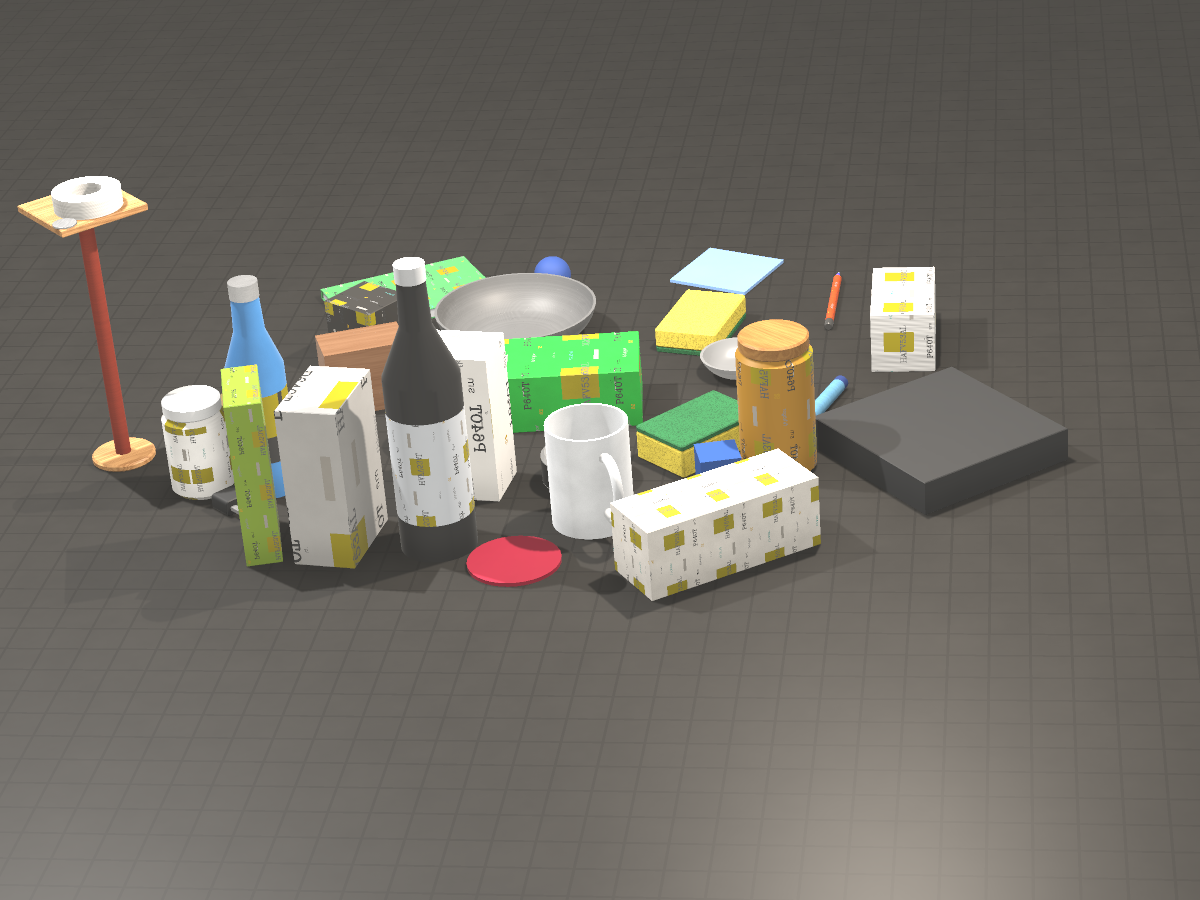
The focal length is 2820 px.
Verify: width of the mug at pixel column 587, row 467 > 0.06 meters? Yep
